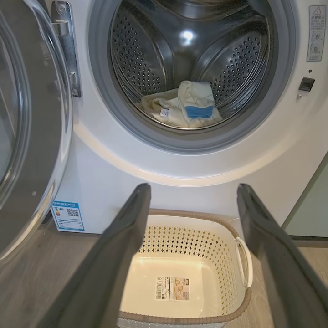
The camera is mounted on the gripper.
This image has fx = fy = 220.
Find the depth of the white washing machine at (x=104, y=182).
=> About 501 mm.
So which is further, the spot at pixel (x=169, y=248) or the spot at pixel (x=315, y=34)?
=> The spot at pixel (x=169, y=248) is farther.
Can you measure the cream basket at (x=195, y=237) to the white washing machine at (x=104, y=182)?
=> roughly 261 mm
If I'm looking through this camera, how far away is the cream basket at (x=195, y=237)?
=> 563 mm, roughly.
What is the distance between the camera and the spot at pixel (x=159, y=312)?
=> Roughly 490 mm from the viewpoint.
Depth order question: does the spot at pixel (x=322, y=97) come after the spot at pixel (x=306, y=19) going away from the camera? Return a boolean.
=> True
